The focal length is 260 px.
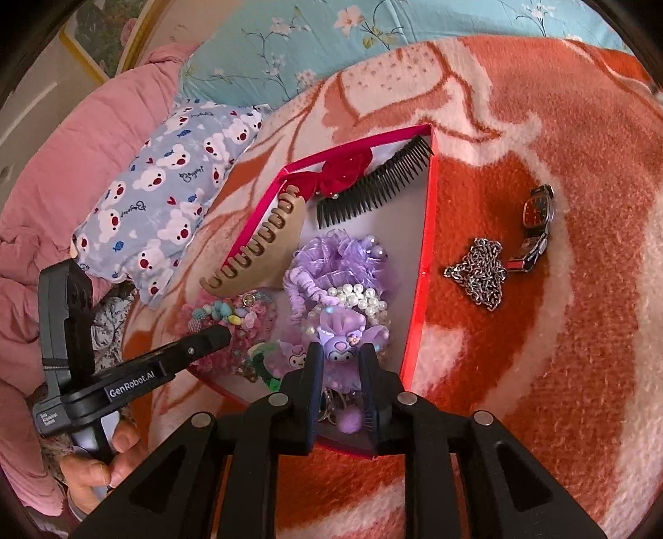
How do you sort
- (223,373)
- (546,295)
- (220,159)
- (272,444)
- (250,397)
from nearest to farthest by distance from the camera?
1. (272,444)
2. (546,295)
3. (250,397)
4. (223,373)
5. (220,159)

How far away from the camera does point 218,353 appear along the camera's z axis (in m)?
0.20

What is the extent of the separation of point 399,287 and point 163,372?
159 millimetres

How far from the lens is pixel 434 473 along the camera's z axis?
45 millimetres

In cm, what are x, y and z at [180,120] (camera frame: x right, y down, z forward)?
(-37.8, -39.4, 43.5)

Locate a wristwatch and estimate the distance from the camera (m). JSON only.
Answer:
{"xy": [537, 220], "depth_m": 0.139}

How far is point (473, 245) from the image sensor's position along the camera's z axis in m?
0.17

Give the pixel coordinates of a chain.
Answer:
(481, 274)

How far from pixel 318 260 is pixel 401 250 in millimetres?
61

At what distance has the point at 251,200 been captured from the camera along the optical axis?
40.5 cm

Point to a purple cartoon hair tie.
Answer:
(344, 332)

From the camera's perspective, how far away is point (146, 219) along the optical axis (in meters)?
0.39

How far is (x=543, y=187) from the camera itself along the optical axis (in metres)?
0.14

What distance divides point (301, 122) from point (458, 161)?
355 millimetres

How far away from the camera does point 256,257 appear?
0.21 meters

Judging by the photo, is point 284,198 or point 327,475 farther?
point 284,198

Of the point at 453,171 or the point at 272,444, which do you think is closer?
the point at 272,444

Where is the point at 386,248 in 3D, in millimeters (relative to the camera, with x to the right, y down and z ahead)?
(39, -27, 192)

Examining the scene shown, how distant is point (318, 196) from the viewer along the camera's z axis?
10.80 inches

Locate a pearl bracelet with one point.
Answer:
[356,299]

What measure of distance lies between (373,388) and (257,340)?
145mm

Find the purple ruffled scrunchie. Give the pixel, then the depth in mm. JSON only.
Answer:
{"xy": [344, 253], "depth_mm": 170}
